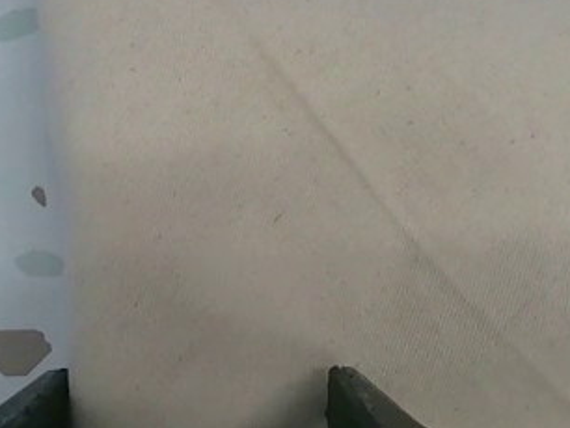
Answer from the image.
- camera to point <192, 51> distance pls
- ~15.9 cm
- Point <444, 313> and point <86, 196>: distance?
- ~8.1 cm
- Between point <548, 34> and point <388, 268>, what's the distance?
- ~6.8 cm
- Guess how far point <388, 268> is from the lens.
- ~15.8 cm
- How far is point <86, 196> from where the picture was taken?
- ~15.0 cm
